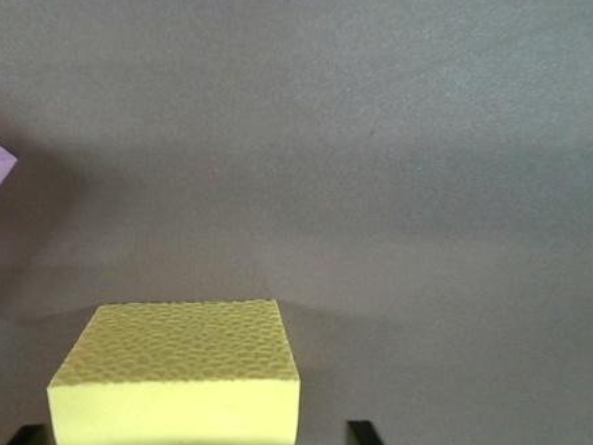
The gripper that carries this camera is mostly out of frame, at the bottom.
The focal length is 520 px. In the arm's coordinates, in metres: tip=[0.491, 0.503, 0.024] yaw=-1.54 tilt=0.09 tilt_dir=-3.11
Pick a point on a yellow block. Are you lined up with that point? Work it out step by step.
Yellow block: at (176, 444)
Where the gripper would land: (198, 433)
Error right in the picture ≈ -0.003 m
Error up in the picture ≈ 0.019 m (measured in the arm's xy plane; from this camera angle, the point appears below the landing spot)
Picture right, in the arm's axes = (cos(yaw), sin(yaw)) = (cos(-1.54), sin(-1.54)) = (0.031, -1.000)
Picture up, in the arm's axes = (-sin(yaw), cos(yaw)) = (1.000, 0.031)
Move = error right × picture right + error up × picture up = -0.003 × (0.031, -1.000) + 0.019 × (1.000, 0.031) = (0.019, 0.004) m
New position = tip + move = (0.491, 0.503) + (0.019, 0.004) = (0.510, 0.507) m
Distance to move = √(0.019² + 0.004²) = 0.019 m
Lined up (within 0.02 m)? 0.019 < 0.02, so yes
